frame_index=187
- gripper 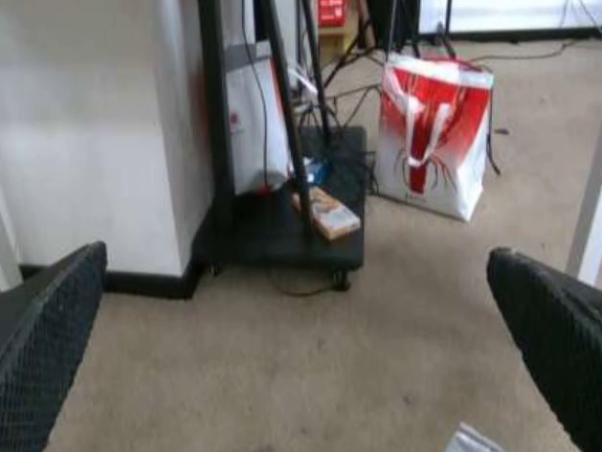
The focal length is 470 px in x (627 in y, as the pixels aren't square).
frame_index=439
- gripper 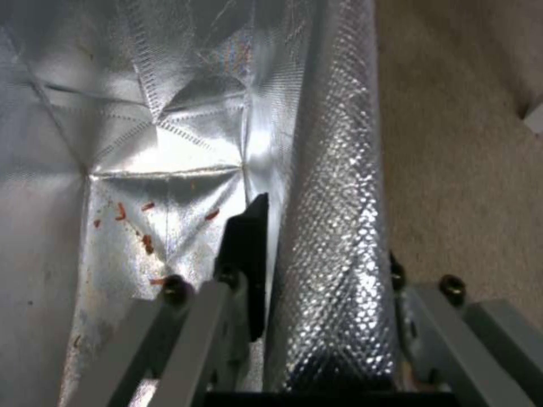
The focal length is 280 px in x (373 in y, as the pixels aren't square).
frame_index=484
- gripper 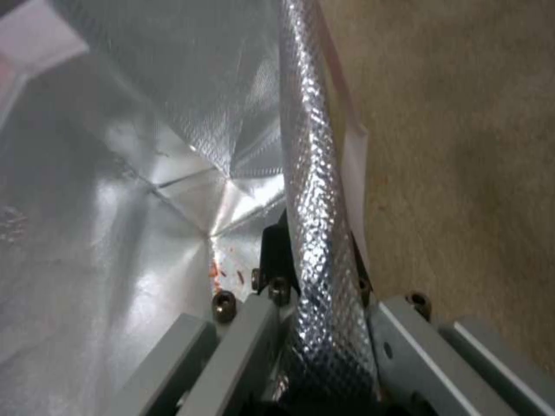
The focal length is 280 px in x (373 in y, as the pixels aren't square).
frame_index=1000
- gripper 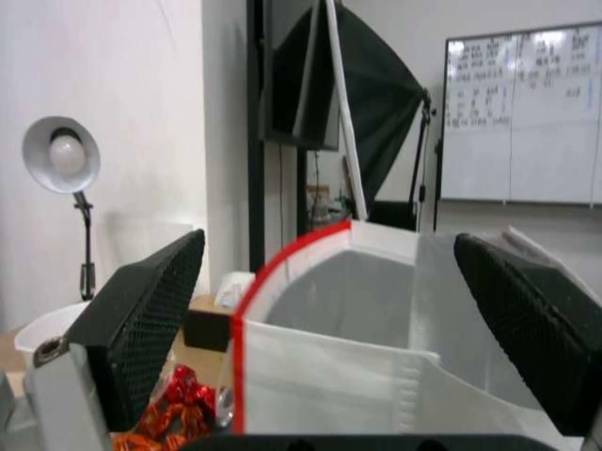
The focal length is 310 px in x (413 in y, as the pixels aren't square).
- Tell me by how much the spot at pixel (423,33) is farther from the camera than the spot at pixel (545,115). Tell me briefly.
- Around 346 millimeters, I think.
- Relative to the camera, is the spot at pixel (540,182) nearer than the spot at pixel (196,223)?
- no
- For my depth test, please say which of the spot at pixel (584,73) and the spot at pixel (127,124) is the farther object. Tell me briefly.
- The spot at pixel (584,73), I'd say.
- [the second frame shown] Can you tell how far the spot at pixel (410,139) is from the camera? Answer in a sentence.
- That's 431 millimeters.
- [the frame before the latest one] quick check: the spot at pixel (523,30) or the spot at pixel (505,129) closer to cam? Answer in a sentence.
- That's the spot at pixel (505,129).
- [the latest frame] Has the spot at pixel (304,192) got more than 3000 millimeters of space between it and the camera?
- no
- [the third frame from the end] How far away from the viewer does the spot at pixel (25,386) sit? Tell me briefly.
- 240 millimeters from the camera.
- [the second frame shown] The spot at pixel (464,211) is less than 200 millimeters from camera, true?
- no
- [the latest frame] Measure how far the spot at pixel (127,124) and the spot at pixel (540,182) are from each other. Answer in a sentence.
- My estimate is 2436 millimeters.
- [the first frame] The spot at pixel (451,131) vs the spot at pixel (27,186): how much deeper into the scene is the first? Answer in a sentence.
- It's 212 millimeters deeper.
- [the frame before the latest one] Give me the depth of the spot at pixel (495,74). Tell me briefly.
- Maybe 605 millimeters.
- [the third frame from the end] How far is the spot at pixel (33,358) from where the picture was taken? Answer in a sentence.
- That's 248 millimeters.
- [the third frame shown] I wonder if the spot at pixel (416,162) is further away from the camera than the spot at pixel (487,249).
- yes
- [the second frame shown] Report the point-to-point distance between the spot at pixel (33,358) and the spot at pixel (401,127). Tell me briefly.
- Looks like 504 millimeters.
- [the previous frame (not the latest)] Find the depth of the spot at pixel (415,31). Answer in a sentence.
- Its depth is about 729 millimeters.
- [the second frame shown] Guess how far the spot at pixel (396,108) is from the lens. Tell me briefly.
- Estimated at 450 millimeters.
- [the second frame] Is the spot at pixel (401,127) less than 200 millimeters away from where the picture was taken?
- no
